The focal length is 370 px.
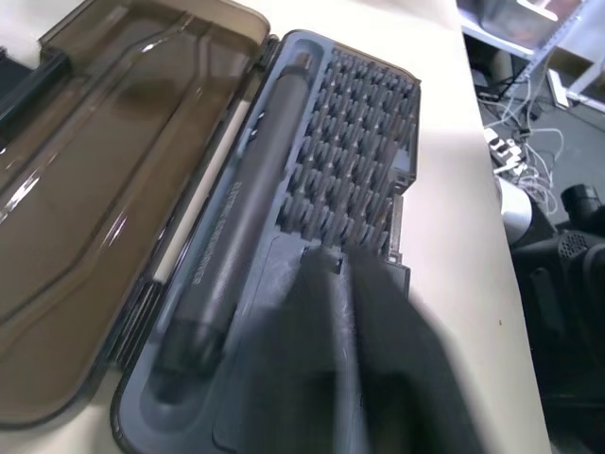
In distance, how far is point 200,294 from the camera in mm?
109

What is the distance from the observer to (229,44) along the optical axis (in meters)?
0.206

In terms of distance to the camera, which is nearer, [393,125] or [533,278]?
[393,125]

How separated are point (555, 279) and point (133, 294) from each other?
11.58 inches

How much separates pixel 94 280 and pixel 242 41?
0.155 metres

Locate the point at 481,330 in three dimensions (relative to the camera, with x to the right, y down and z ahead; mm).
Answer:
(78, 45, 161)

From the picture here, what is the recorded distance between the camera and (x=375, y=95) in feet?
0.608

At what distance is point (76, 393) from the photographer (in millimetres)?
106

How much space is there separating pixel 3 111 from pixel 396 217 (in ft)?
0.537

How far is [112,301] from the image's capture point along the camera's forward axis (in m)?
0.122

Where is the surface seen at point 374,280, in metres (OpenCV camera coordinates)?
(0.015, 0.011, 0.076)

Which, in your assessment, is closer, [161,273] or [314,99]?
[161,273]

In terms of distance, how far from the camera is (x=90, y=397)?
11.0 cm

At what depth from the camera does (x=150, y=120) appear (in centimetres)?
16.5

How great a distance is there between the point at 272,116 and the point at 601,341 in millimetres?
255

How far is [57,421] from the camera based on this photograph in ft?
0.348

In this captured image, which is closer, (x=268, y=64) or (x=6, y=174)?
(x=6, y=174)

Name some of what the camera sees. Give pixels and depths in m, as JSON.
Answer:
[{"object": "dark driver handle", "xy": [228, 255], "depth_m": 0.118}]
